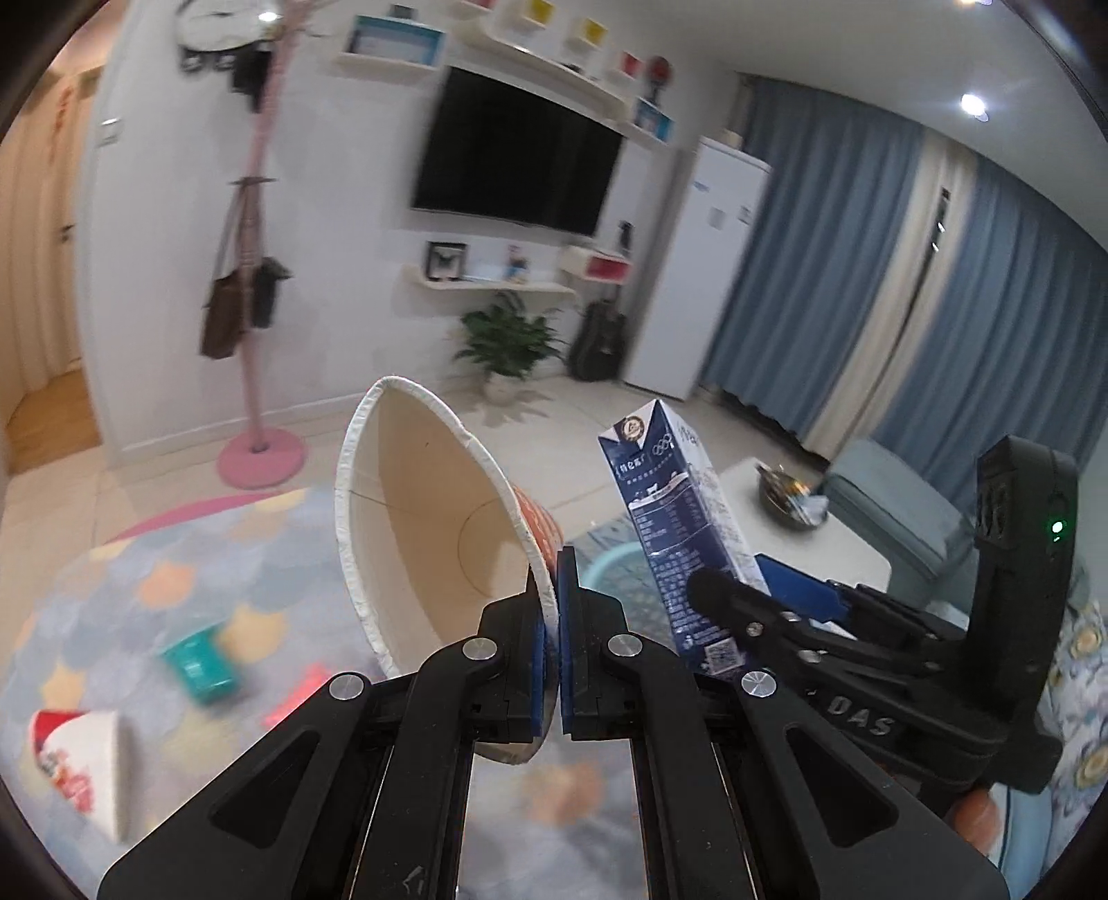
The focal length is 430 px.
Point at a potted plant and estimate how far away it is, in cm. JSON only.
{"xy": [506, 347], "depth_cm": 189.3}
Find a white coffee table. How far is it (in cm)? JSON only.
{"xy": [834, 556], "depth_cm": 105.5}
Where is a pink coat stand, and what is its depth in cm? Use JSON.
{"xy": [248, 245], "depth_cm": 90.4}
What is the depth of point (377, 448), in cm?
12.6
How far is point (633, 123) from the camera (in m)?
1.779
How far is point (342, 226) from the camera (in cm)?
128.0
